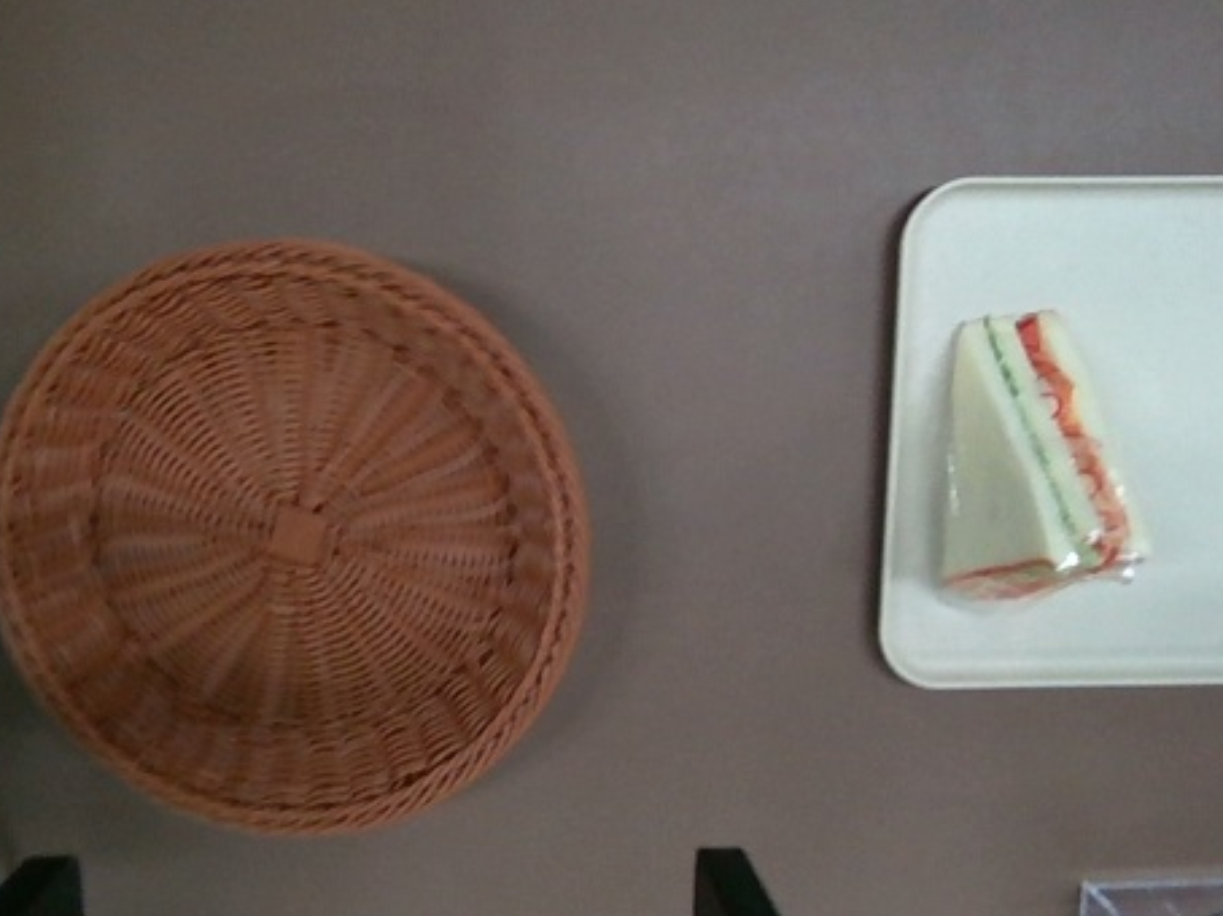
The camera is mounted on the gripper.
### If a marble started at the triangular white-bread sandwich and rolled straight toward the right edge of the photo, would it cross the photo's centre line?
no

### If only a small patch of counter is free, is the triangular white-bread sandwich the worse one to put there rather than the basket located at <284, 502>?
no

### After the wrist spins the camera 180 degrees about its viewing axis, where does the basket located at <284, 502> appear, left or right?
right

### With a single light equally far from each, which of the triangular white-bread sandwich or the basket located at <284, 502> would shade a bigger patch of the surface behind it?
the basket

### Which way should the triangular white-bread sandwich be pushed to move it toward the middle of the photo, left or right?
left

